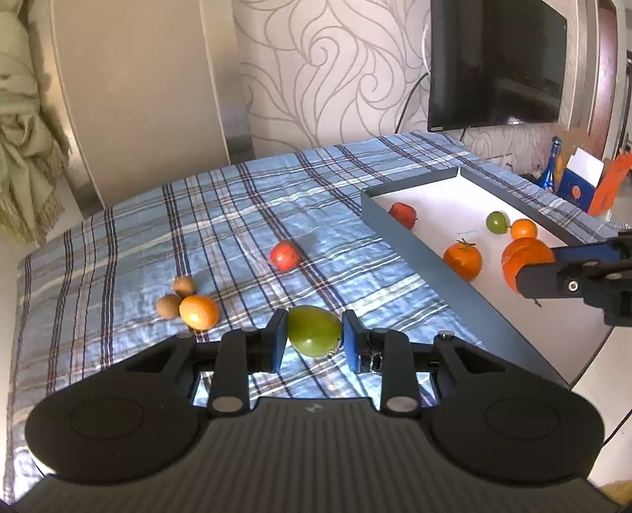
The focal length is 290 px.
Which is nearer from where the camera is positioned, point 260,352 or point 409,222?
point 260,352

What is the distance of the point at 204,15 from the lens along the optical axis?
1.206ft

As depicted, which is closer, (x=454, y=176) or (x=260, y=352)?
(x=260, y=352)

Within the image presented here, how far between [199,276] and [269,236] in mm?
97

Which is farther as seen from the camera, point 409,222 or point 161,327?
point 409,222

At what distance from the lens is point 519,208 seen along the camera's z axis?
0.305 meters

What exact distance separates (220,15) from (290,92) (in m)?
0.242

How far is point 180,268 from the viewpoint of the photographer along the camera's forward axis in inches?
12.67

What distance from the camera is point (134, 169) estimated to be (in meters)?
0.483

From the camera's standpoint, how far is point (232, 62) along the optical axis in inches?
17.51

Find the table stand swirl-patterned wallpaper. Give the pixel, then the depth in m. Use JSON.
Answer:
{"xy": [327, 71], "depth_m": 0.582}

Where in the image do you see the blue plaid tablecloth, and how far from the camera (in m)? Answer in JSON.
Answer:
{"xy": [220, 220], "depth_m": 0.393}

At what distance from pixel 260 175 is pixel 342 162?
0.147 m

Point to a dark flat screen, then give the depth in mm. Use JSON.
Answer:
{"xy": [496, 62], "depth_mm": 635}

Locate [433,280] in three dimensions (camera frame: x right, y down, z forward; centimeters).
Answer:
(11.0, 3.0, 25.8)

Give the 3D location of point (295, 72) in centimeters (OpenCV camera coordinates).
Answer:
(-4.2, -37.9, 55.8)

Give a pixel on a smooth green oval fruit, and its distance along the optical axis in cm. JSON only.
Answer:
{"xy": [313, 331], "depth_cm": 14.3}

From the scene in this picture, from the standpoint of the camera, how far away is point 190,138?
19.80 inches

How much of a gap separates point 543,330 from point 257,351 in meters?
0.253

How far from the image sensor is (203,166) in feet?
1.789

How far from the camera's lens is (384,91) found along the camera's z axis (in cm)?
66.3

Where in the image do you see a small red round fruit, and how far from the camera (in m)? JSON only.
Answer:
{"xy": [284, 255], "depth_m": 0.294}
